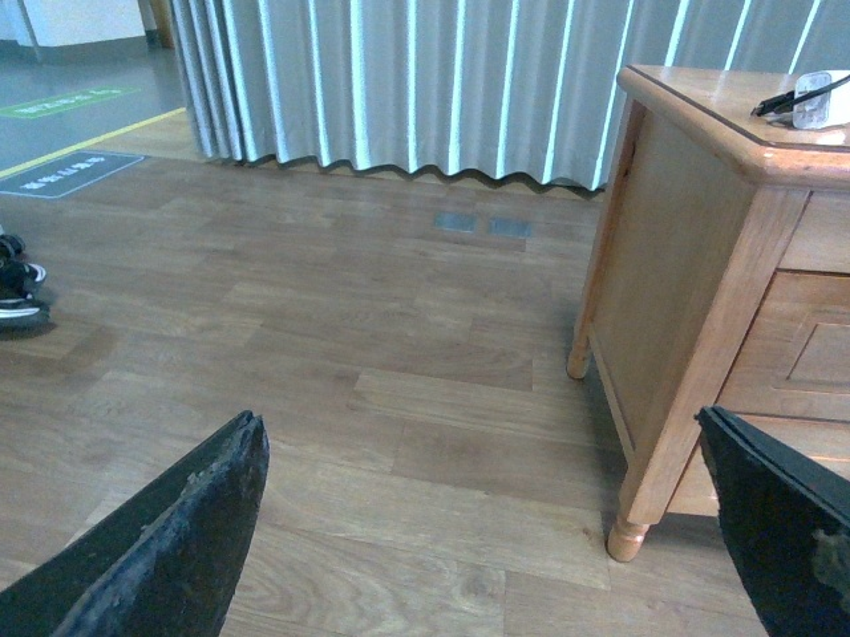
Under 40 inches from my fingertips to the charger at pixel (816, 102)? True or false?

True

